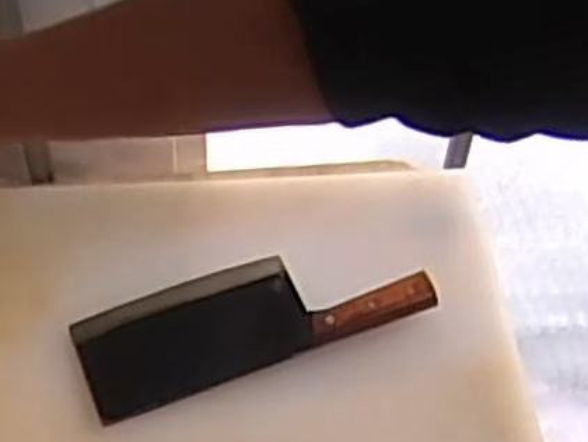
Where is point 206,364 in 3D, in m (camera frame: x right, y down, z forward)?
(-0.073, 0.119, 0.863)

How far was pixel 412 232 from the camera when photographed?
94.5 cm

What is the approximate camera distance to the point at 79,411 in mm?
836

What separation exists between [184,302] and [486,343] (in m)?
0.265

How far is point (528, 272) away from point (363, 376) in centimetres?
111.1

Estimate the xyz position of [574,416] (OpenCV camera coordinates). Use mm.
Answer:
(474, 330, 1769)

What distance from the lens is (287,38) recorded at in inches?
18.27

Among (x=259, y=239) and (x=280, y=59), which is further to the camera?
(x=259, y=239)

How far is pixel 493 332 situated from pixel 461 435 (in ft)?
0.318

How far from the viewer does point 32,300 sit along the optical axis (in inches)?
34.51

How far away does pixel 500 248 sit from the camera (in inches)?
73.65

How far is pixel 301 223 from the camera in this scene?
37.34 inches

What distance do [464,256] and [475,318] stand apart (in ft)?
0.188

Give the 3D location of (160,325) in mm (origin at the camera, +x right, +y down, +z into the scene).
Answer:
(-114, 89, 888)

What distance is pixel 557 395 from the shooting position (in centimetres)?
178.8

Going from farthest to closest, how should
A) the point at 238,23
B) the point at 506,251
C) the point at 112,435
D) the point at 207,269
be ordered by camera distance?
the point at 506,251 > the point at 207,269 > the point at 112,435 > the point at 238,23

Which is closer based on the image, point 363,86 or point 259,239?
point 363,86

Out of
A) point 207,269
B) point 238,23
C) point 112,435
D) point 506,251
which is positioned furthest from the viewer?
point 506,251

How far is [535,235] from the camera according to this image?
188.2 cm

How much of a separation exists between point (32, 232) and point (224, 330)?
189mm

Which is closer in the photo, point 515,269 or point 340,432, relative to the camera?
point 340,432

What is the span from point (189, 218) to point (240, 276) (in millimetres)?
76

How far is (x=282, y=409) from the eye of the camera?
33.48 inches
